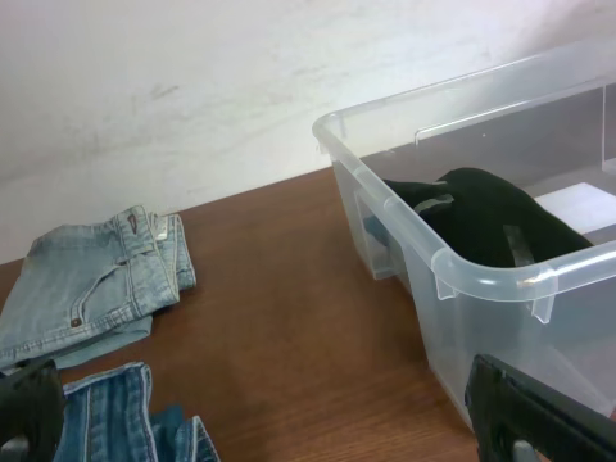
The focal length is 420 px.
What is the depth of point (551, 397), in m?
0.071
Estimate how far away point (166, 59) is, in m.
0.541
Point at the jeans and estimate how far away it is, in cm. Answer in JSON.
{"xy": [108, 270], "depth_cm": 47.3}
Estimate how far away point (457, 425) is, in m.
0.250
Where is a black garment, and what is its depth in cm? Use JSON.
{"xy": [490, 222], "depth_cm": 30.5}
